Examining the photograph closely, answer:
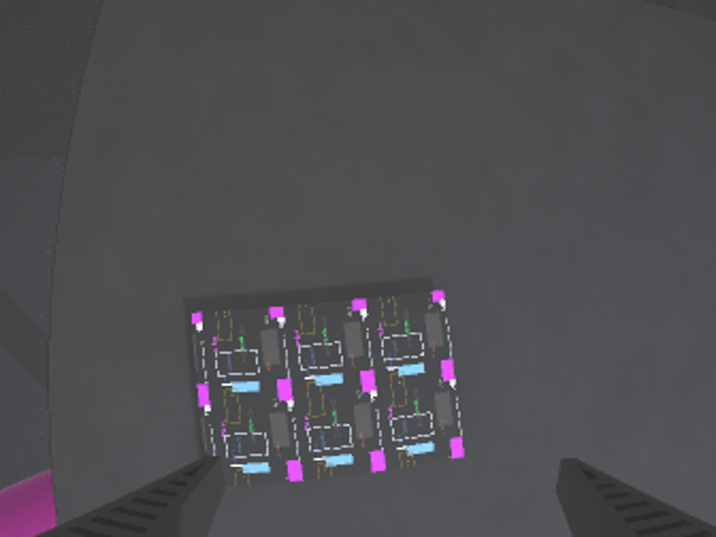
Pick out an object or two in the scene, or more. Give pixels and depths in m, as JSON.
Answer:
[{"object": "book", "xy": [327, 388], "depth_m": 0.347}]

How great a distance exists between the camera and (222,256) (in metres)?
0.363

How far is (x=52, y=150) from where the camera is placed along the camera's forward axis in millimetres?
1212

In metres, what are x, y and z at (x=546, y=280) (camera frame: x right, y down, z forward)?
(0.149, 0.011, 0.386)

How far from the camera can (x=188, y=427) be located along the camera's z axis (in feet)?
1.119

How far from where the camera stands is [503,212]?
0.391m

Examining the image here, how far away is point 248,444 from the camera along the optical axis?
0.335m

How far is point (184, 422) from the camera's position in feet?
1.119

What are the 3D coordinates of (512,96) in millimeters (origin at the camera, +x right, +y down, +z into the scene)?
(133, -147, 409)

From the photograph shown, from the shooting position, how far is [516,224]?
15.39 inches

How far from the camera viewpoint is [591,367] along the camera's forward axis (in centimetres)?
37.9
